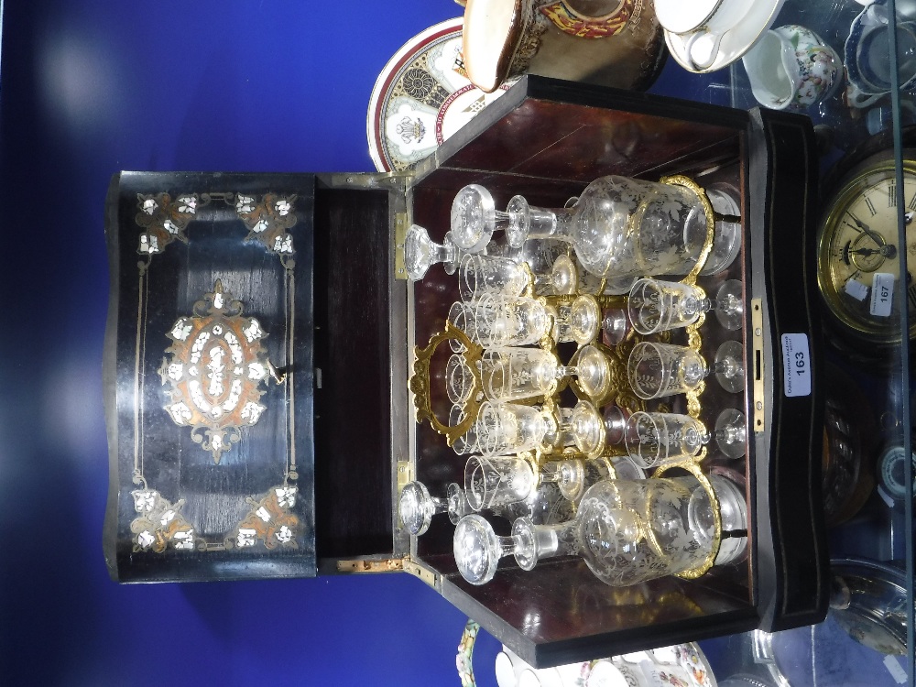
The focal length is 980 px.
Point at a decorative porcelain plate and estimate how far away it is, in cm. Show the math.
Pixel: (421, 97)
Edge pixels: (379, 170), (462, 18)
Span in pixels = sqrt((462 - 379)**2 + (170 - 18)**2) = 173 px
Physical span ~ 17.1 cm
Depth = focal length * physical span / span in pixels = 980 * 17.1 / 173 = 96.9 cm
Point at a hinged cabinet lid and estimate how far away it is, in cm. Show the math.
Pixel: (209, 376)
Edge pixels: (209, 579), (212, 175)
Span in pixels = sqrt((212 - 209)**2 + (579 - 175)**2) = 404 px
Physical span ~ 32.6 cm
Depth = focal length * physical span / span in pixels = 980 * 32.6 / 404 = 79.1 cm
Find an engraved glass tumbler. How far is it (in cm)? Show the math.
Pixel: (663, 438)
Edge pixels: (626, 440), (708, 435)
Span in pixels = sqrt((708 - 626)**2 + (440 - 435)**2) = 82 px
Physical span ~ 5.5 cm
Depth = focal length * physical span / span in pixels = 980 * 5.5 / 82 = 65.7 cm
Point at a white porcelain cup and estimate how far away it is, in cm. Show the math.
Pixel: (791, 68)
Edge pixels: (744, 66), (842, 70)
Span in pixels = sqrt((842 - 744)**2 + (70 - 66)**2) = 98 px
Physical span ~ 7.0 cm
Depth = focal length * physical span / span in pixels = 980 * 7.0 / 98 = 70.0 cm
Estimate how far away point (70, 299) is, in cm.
94.7
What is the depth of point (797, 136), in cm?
60.7
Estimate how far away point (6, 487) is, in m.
0.922
